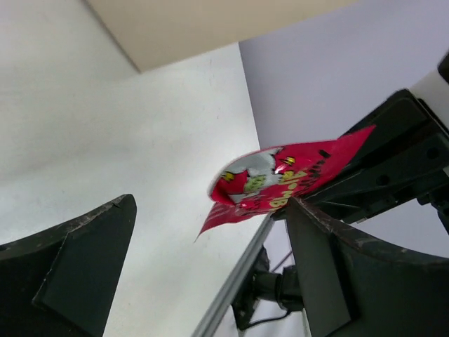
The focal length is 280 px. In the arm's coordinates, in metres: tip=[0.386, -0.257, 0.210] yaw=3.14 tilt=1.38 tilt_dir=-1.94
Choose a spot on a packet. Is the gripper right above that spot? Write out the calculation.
Packet: pixel (280, 181)
Going straight down, the gripper lands at: (24, 218)
Error right in the image ≈ 0.026 m
Error up in the image ≈ 0.013 m
Image right, in the arm's axes = (cos(yaw), sin(yaw)) = (cos(3.14), sin(3.14)) = (-1.000, 0.002)
Image up, in the arm's axes = (-sin(yaw), cos(yaw)) = (-0.002, -1.000)
Move = error right × image right + error up × image up = 0.026 × (-1.000, 0.002) + 0.013 × (-0.002, -1.000) = (-0.026, -0.013) m
Goal = tip + move = (0.386, -0.257) + (-0.026, -0.013) = (0.360, -0.270) m
Distance to move = √((-0.026)² + (-0.013)²) = 0.029 m
Lined up (within 0.02 m)? 0.029 ≥ 0.02, so no
